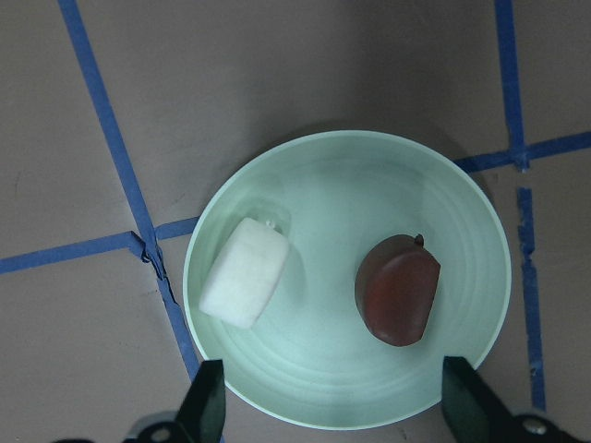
**Question:** How far does point column 547, row 76 lie from the point of view of this shot?
A: 377 millimeters
B: 856 millimeters
C: 569 millimeters
D: 251 millimeters
**Answer:** D

**Question:** farther from camera: point column 232, row 406 or point column 212, row 218?
A: point column 232, row 406
B: point column 212, row 218
**Answer:** A

**Question:** How far does point column 384, row 61 sit from point column 212, row 218?
A: 68 millimeters
B: 35 millimeters
C: 135 millimeters
**Answer:** C

